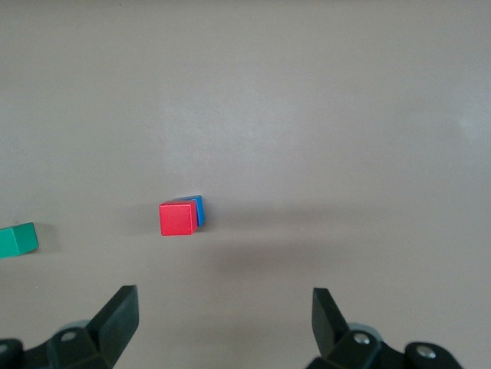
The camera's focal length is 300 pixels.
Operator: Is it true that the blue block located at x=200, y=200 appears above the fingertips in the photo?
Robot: Yes.
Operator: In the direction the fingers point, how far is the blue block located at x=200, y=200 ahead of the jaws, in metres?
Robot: Around 0.379 m to go.
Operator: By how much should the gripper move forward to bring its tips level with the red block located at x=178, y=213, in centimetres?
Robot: It's 29.0 cm.
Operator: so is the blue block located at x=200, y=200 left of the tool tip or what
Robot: yes
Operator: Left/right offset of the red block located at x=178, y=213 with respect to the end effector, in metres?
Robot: It comes to 0.092 m to the left.
